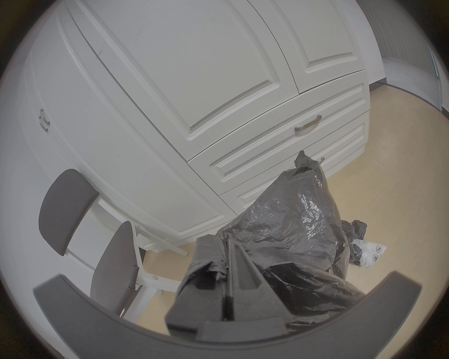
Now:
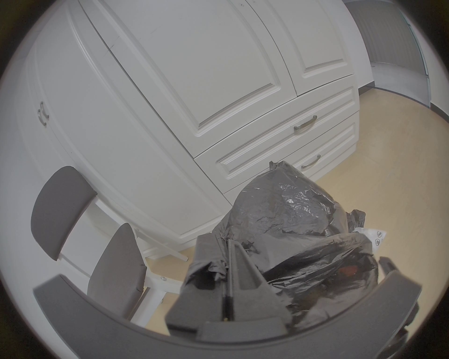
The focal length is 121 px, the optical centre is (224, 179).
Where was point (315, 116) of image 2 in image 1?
[319, 116]
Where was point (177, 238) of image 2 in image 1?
[177, 235]
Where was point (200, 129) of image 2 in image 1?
[191, 132]
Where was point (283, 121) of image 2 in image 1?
[282, 122]
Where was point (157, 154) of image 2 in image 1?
[152, 158]
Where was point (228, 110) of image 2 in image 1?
[221, 112]
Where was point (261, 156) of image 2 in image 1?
[258, 158]
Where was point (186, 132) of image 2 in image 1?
[178, 136]
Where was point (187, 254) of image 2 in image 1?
[186, 249]
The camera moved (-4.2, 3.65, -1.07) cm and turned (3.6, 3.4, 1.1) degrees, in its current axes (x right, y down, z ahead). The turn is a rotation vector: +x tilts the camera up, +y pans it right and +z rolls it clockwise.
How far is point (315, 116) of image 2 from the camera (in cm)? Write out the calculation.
In image 1: (319, 116)
Lens distortion: too large to triangulate
Estimated depth ≈ 34.1 cm
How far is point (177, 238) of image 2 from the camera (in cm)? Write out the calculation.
In image 1: (177, 235)
Lens distortion: too large to triangulate
Estimated depth ≈ 60.2 cm
